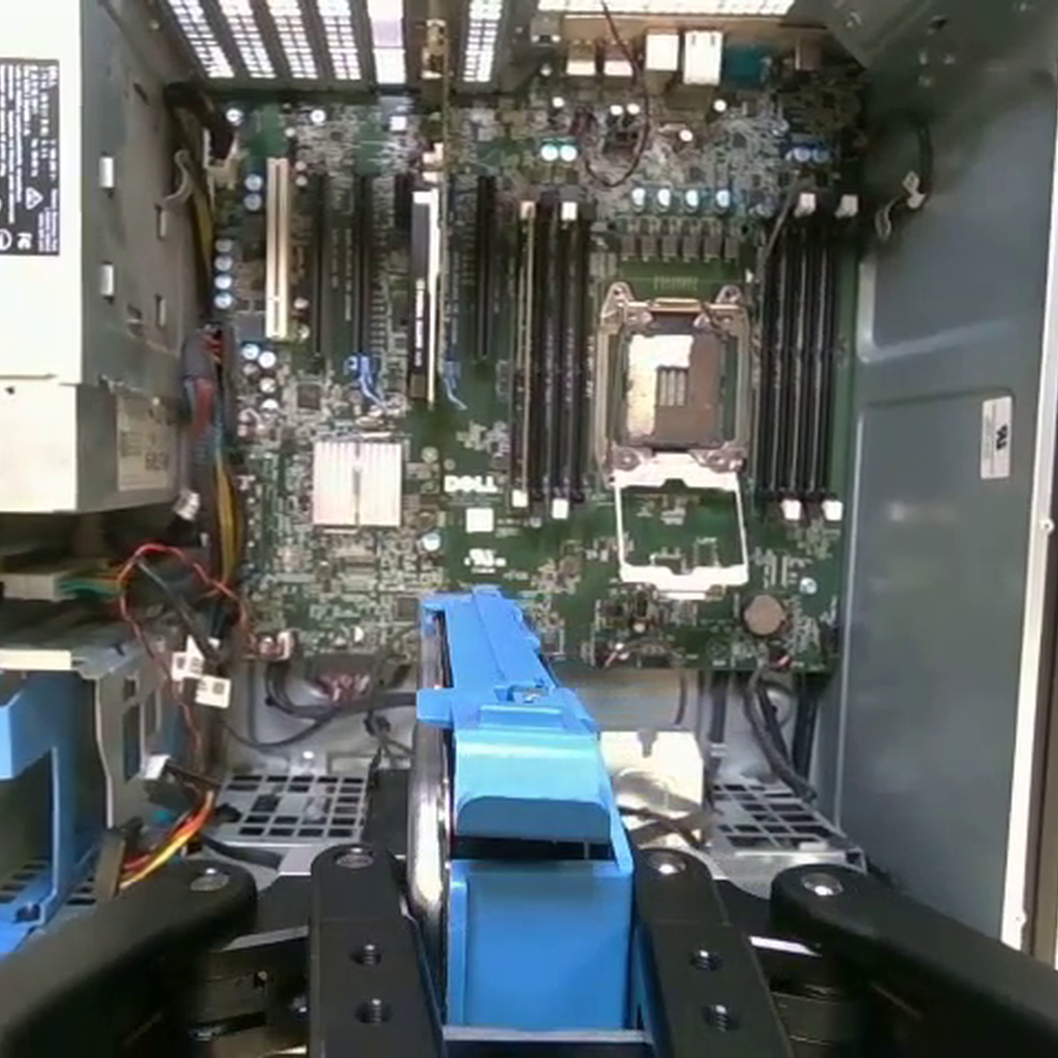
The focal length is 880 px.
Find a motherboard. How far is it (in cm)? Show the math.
Pixel: (541, 358)
Opposite edges: (235, 346), (850, 357)
Size in pixels = sqrt((850 - 235)^2 + (357 - 346)^2) = 615 px
Real size ≈ 31.0 cm
Distance = focal length * real size / size in pixels = 880 * 31.0 / 615 = 44.4 cm
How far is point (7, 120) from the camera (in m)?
0.289
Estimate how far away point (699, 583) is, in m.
0.418
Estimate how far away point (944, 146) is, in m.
0.373
